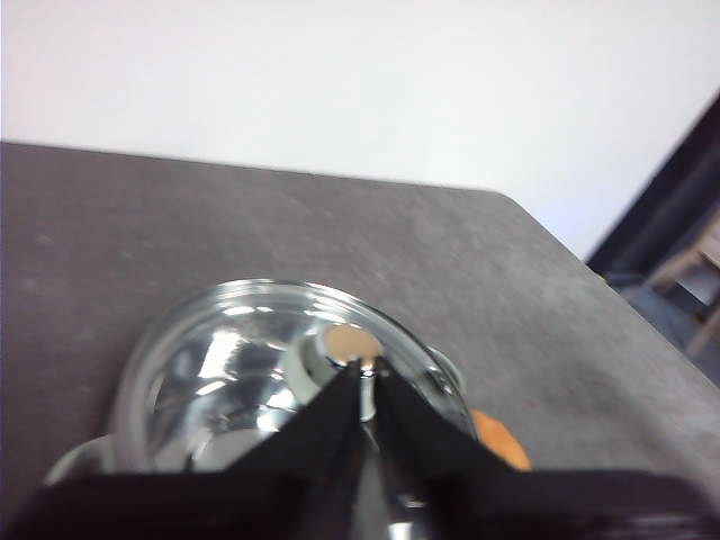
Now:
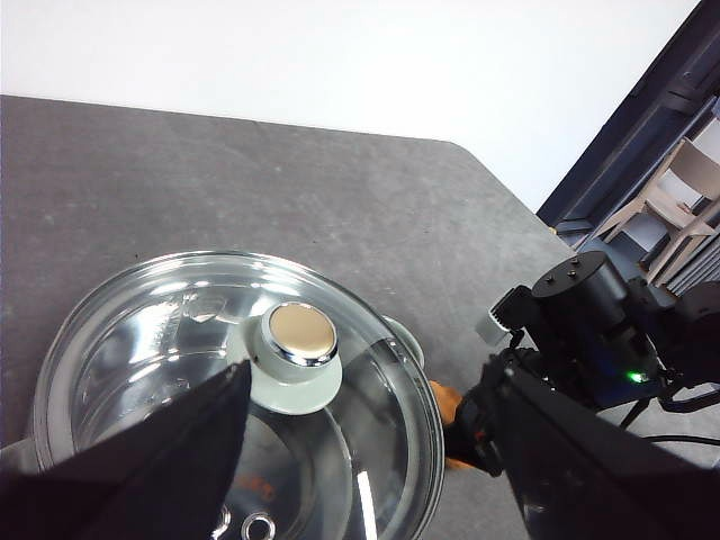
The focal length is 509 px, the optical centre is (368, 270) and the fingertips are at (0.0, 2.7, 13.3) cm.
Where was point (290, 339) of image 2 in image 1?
[341, 353]
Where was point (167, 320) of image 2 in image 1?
[230, 341]
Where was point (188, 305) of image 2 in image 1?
[249, 328]
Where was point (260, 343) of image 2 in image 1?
[314, 358]
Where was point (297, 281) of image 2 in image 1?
[346, 311]
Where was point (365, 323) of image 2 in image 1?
[408, 349]
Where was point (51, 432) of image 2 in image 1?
[130, 431]
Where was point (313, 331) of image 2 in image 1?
[361, 347]
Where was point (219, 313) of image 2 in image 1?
[275, 338]
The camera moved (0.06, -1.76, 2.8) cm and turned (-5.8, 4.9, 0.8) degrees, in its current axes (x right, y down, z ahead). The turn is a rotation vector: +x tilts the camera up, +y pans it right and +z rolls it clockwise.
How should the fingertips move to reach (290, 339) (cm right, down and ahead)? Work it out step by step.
Match in image 1: (341, 353)
Lens distortion: small
Corrected for the turn = (341, 353) rotated by (5.8, -4.9, -0.8) degrees = (298, 302)
Shift in y = 302 - 339 = -37 px
Pixels from centre = 302 - 270 = 32 px
Depth = (focal length * move down - pixels from centre * move ahead) / shift = (509 * (-1.76) - 32 * 2.8) / (-37) = (-895.84 - 89.6) / (-37) = -985.44 / (-37) = 26.6 cm
Right of the camera = (x - centre x) * depth / focal length = (290 - 368) * 26.6 / 509 = -4.1 cm
Down from the camera = (y - centre y) * depth / focal length = (339 - 270) * 26.6 / 509 = 3.6 cm
Offset = (right, down, depth) - fingertips = (-4.1, 3.6, 26.6) - (0.0, 2.7, 13.3) = (-4.1, 0.9, 13.3) cm
Between the fingers? no
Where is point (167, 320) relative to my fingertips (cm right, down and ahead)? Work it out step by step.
Match in image 1: (230, 341)
Lens distortion: small
Corrected for the turn = (230, 341) rotated by (5.8, -4.9, -0.8) degrees = (184, 292)
Shift in y = 292 - 320 = -28 px
Pixels from centre = 292 - 270 = 22 px
Depth = (focal length * move down - pixels from centre * move ahead) / shift = (509 * (-1.76) - 22 * 2.8) / (-28) = (-895.84 - 61.6) / (-28) = -957.44 / (-28) = 34.2 cm
Right of the camera = (x - centre x) * depth / focal length = (167 - 368) * 34.2 / 509 = -13.5 cm
Down from the camera = (y - centre y) * depth / focal length = (320 - 270) * 34.2 / 509 = 3.4 cm
Offset = (right, down, depth) - fingertips = (-13.5, 3.4, 34.2) - (0.0, 2.7, 13.3) = (-13.5, 0.7, 20.9) cm
Between the fingers? no
